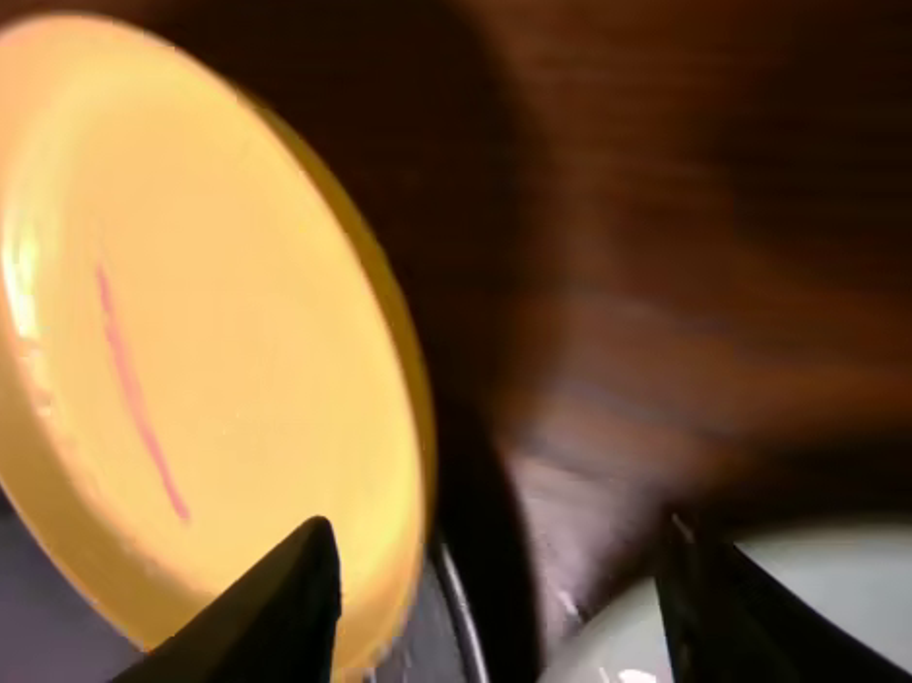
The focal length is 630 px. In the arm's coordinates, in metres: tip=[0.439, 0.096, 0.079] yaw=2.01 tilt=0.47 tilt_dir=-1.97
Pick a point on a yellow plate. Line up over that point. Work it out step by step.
Yellow plate: pixel (177, 334)
Where the gripper would land: (578, 434)
Gap right in the image ~ -0.125 m
Gap up in the image ~ 0.025 m
Image right, in the arm's axes = (cos(yaw), sin(yaw)) = (cos(2.01), sin(2.01)) = (-0.425, 0.905)
Image up, in the arm's axes = (-sin(yaw), cos(yaw)) = (-0.905, -0.425)
Move = gap right * image right + gap up * image up = -0.125 * (-0.425, 0.905) + 0.025 * (-0.905, -0.425) = (0.030, -0.124) m
New position = tip + move = (0.439, 0.096) + (0.030, -0.124) = (0.469, -0.028) m
Distance to move = sqrt(0.030**2 + (-0.124)**2) = 0.128 m
Lined up already (within 0.02 m)? 0.128 >= 0.02, so no
